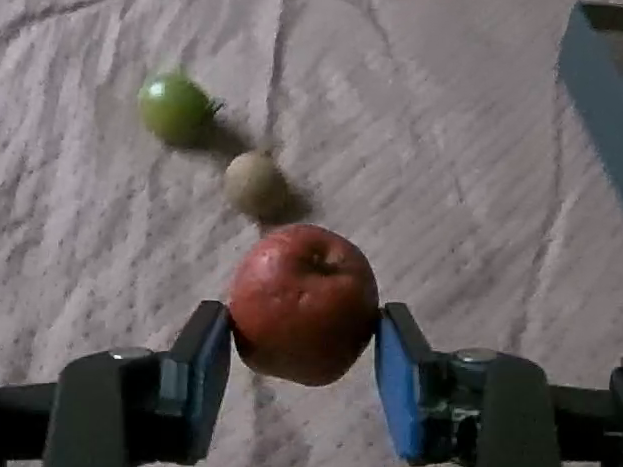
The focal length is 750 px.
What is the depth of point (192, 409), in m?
0.105
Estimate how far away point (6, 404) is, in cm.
9.3
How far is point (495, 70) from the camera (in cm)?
39.4
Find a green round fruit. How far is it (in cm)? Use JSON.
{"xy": [174, 108], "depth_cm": 32.9}
